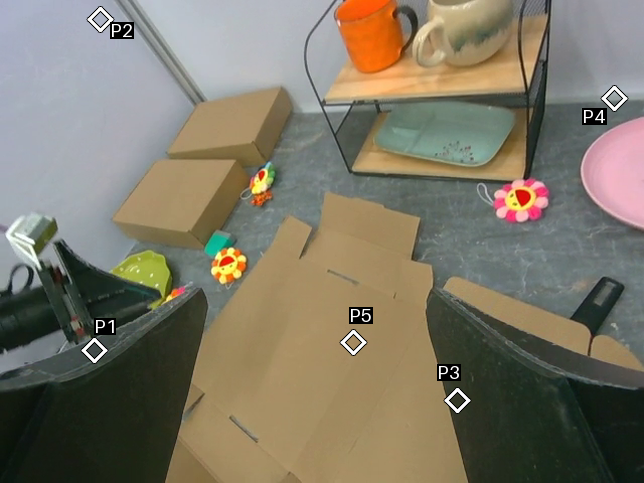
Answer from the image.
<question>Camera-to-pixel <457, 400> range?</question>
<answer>118mm</answer>
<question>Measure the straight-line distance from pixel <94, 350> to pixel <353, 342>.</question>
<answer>474mm</answer>
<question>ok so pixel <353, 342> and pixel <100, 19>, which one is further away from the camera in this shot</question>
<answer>Pixel <100, 19></answer>
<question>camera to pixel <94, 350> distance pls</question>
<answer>89mm</answer>
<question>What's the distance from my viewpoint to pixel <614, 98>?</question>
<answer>615mm</answer>
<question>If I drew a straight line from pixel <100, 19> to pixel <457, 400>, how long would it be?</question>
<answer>1006mm</answer>
